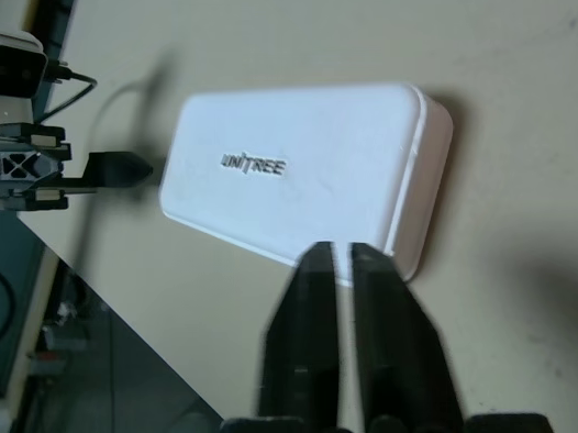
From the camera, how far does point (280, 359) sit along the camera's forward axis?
3.25 inches

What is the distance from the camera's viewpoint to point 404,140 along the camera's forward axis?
157 mm

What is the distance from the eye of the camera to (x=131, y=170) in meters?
0.33

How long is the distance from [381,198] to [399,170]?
0.039 feet

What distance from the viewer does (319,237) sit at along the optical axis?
0.17 meters

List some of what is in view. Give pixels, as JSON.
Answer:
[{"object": "case", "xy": [291, 174]}]

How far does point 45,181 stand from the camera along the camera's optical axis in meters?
0.32

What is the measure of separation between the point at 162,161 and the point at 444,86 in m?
0.23

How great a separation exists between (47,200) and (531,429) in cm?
34.7

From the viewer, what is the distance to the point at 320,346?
8.0cm

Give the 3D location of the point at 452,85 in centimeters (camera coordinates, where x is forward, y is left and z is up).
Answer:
(17.4, -6.6, 5.3)

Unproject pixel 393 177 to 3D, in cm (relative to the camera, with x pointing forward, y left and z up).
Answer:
(15.7, -3.8, 1.4)

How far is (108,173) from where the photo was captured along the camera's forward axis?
0.34m

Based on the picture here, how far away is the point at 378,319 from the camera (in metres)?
0.09
